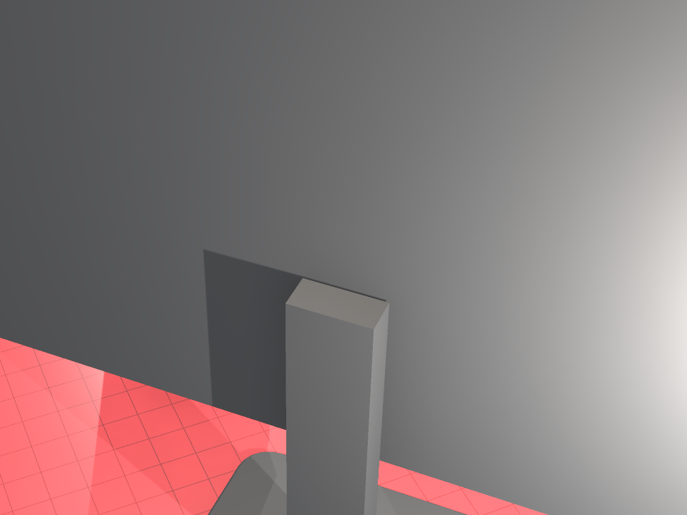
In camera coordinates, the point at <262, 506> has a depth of nine hundred seventy-two millimetres.
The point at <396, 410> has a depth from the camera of eight hundred one millimetres.
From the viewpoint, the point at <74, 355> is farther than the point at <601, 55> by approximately two hundred ninety-four millimetres.
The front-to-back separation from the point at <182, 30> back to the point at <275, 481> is three hundred two millimetres.
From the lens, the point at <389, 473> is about one thousand thirteen millimetres away.
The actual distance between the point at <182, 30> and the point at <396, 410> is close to two hundred seventy-three millimetres.
